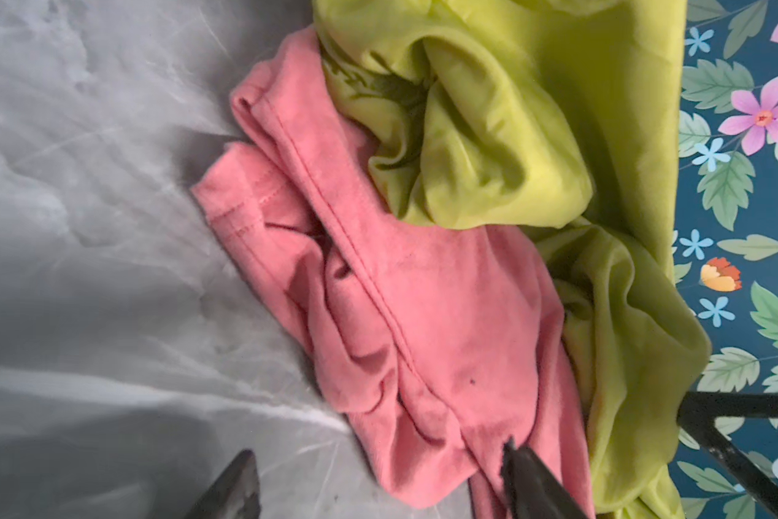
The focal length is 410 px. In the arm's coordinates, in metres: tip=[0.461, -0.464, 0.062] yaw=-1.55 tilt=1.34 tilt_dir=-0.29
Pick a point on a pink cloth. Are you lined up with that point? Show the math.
Pink cloth: pixel (423, 315)
Spot straight below the gripper: (272, 499)
Offset right in the image: about 0.026 m
Offset up in the image: about 0.053 m
Image right, in the arm's axes = (cos(yaw), sin(yaw)) = (cos(-1.55), sin(-1.55)) = (0.021, -1.000)
Image up, in the arm's axes = (-sin(yaw), cos(yaw)) = (1.000, 0.021)
Move = offset right * image right + offset up * image up = 0.026 * (0.021, -1.000) + 0.053 * (1.000, 0.021) = (0.054, -0.025) m
Goal = tip + move = (0.461, -0.464) + (0.054, -0.025) = (0.515, -0.489) m
Distance to move = sqrt(0.054^2 + (-0.025)^2) = 0.060 m
Lined up (within 0.02 m)? 0.060 >= 0.02, so no
